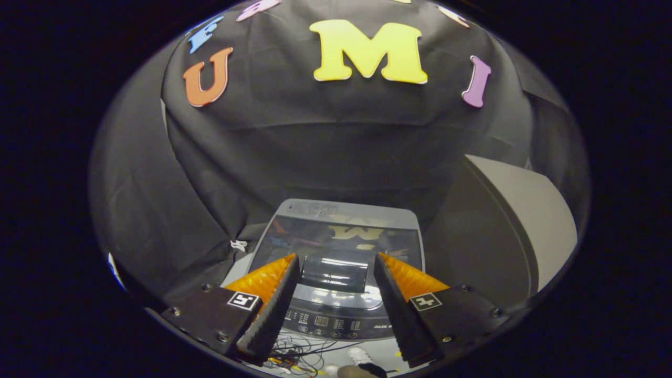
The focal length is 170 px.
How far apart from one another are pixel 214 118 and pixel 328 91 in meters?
0.49

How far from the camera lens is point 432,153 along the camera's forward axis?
0.60 m

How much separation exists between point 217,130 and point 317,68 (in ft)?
1.66

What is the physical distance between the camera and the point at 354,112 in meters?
0.50

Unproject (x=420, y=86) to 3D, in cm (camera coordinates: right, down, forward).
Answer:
(25.6, -40.2, 40.1)

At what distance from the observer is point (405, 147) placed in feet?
1.93

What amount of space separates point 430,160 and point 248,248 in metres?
1.22

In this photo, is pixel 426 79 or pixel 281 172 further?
pixel 281 172

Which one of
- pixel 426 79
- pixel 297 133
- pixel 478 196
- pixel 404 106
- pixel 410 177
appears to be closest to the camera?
pixel 478 196

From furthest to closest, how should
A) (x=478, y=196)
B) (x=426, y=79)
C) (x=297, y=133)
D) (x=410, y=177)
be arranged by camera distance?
1. (x=410, y=177)
2. (x=297, y=133)
3. (x=426, y=79)
4. (x=478, y=196)

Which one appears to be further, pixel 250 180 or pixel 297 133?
pixel 250 180

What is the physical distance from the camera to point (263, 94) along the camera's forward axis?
0.46 metres

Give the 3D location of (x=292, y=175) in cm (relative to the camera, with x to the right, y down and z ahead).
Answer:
(-21.3, -10.5, 73.0)

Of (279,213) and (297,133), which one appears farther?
(297,133)

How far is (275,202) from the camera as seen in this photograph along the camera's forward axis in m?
0.87

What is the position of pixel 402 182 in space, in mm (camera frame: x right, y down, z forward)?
(271, -65, 714)

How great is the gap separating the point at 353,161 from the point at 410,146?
23.4cm

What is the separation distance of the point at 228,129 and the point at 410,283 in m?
0.80

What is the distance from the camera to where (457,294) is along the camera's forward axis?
0.07 m

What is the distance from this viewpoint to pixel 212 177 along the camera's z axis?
75.0cm

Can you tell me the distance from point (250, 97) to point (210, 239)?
3.118 ft

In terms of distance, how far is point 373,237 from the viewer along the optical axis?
1.184ft

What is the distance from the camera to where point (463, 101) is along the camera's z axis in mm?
412
